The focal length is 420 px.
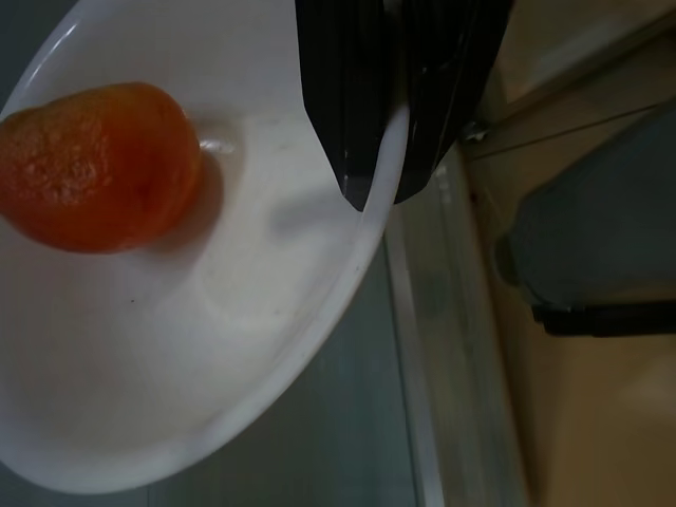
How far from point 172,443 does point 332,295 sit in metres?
0.05

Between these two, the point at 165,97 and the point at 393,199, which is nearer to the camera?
the point at 393,199

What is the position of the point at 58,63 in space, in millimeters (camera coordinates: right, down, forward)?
(-106, -74, 157)

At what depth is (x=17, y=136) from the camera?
116mm

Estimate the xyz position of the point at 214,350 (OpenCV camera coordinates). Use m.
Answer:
(-0.039, 0.028, 0.131)

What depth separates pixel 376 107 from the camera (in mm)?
68

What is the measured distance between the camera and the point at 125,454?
98mm

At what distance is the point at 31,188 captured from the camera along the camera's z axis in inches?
4.50

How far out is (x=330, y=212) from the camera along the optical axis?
125 millimetres

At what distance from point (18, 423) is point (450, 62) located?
0.444 feet

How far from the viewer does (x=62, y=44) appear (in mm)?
155

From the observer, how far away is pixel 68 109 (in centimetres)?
11.8

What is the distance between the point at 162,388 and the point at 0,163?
77 millimetres

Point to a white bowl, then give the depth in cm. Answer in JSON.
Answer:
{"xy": [211, 349], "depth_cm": 13.2}

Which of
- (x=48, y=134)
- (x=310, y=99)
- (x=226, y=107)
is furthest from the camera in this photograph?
(x=226, y=107)

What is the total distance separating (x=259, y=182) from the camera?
0.15 m

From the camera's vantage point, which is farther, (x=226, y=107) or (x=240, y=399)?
(x=226, y=107)

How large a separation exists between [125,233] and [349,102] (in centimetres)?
9.3

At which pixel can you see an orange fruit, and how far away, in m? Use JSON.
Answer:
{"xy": [95, 168], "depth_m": 0.116}
